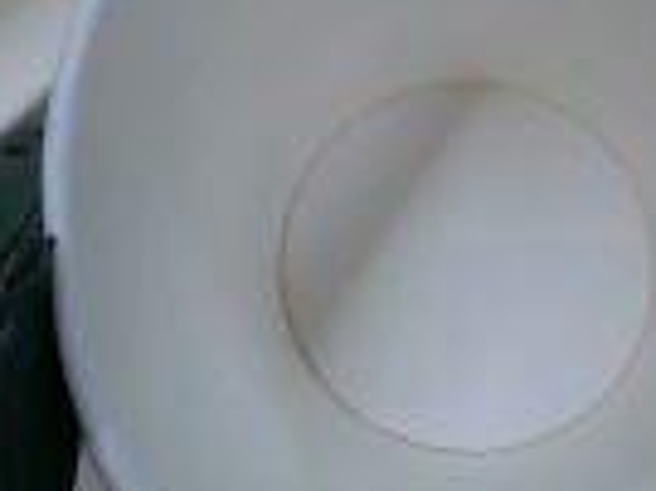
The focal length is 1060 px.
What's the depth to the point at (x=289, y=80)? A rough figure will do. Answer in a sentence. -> From the lens, the point at (x=289, y=80) is about 12 centimetres away.
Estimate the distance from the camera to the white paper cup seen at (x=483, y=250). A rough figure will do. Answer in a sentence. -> By my estimate, the white paper cup seen at (x=483, y=250) is 14 centimetres from the camera.
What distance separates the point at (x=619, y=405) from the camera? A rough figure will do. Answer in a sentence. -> Along the camera's viewing axis, the point at (x=619, y=405) is 12 centimetres out.
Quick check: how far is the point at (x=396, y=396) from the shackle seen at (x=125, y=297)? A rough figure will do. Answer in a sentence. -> No shackle in view, so I can't say.
